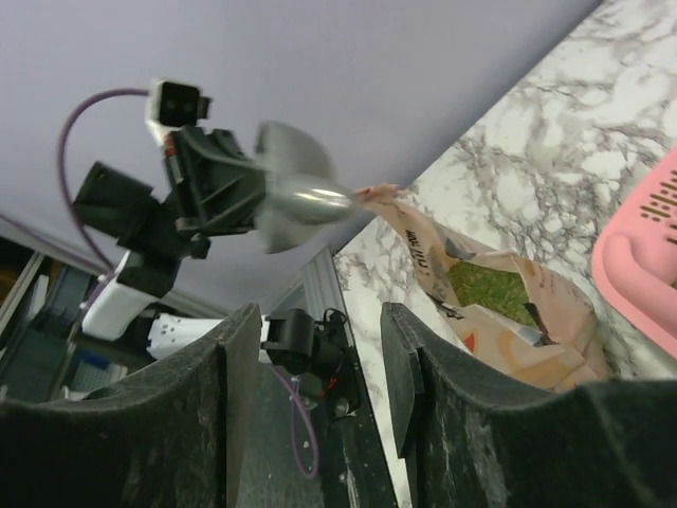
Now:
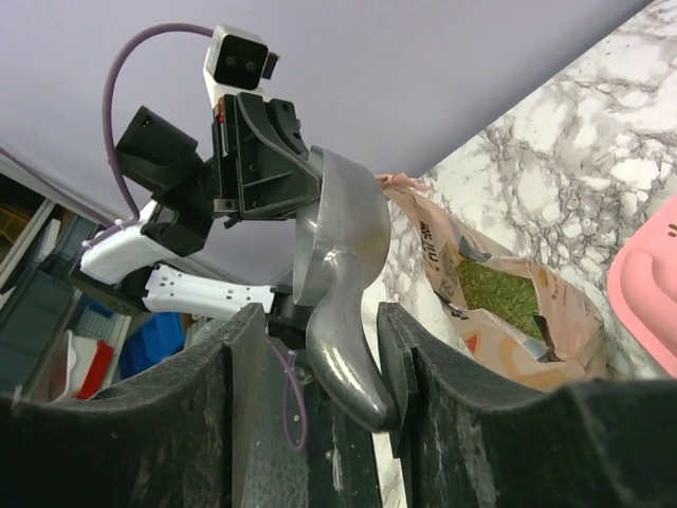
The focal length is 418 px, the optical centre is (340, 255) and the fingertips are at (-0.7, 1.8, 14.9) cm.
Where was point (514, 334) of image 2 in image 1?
[508, 325]
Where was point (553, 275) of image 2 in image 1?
[539, 266]
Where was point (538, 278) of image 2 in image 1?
[525, 269]
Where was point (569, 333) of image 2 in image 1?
[561, 319]
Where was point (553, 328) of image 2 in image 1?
[544, 314]
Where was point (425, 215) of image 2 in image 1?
[409, 221]
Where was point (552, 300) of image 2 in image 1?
[540, 288]
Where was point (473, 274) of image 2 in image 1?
[464, 278]
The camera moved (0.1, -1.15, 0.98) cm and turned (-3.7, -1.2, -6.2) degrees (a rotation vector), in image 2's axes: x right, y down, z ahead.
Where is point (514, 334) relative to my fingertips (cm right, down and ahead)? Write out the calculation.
Same point in image 1: (508, 325)
Lens distortion: small
Without the rotation = (508, 325) rotated by (3.7, 1.2, 6.2) degrees = (509, 316)
Disparity in y = 316 − 334 = -18 px
Pixels from centre = 316 − 255 = 61 px
Depth = (focal length × move down − pixels from centre × move ahead) / disparity = (418 × (-1.15) − 61 × 0.98) / (-18) = (-480.7 − 59.78) / (-18) = -540.48 / (-18) = 30.0 cm
Right of the camera = (x − centre x) × depth / focal length = (514 − 340) × 30.0 / 418 = 12.5 cm
Down from the camera = (y − centre y) × depth / focal length = (334 − 255) × 30.0 / 418 = 5.7 cm
Offset = (right, down, depth) − fingertips = (12.5, 5.7, 30.0) − (-0.7, 1.8, 14.9) = (13.2, 3.9, 15.1) cm
Between the fingers? no
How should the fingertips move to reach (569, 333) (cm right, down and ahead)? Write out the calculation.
Same point in image 1: (561, 319)
Lens distortion: small
Without the rotation = (561, 319) rotated by (3.7, 1.2, 6.2) degrees = (563, 316)
Disparity in y = 316 − 333 = -17 px
Pixels from centre = 316 − 255 = 61 px
Depth = (focal length × move down − pixels from centre × move ahead) / disparity = (418 × (-1.15) − 61 × 0.98) / (-17) = (-480.7 − 59.78) / (-17) = -540.48 / (-17) = 31.8 cm
Right of the camera ≈ 17.6 cm
Down from the camera ≈ 6.0 cm
Offset = (right, down, depth) − fingertips = (17.6, 6.0, 31.8) − (-0.7, 1.8, 14.9) = (18.3, 4.2, 16.9) cm
Between the fingers? no
